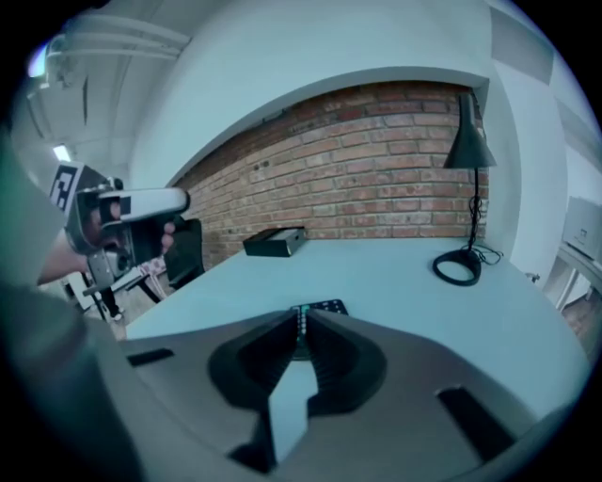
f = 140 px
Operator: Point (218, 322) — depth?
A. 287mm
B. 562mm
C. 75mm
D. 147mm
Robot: A
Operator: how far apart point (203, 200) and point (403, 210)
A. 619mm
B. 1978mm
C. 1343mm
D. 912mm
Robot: C
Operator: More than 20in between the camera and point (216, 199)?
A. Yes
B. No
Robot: A
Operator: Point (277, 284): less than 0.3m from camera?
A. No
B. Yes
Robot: A
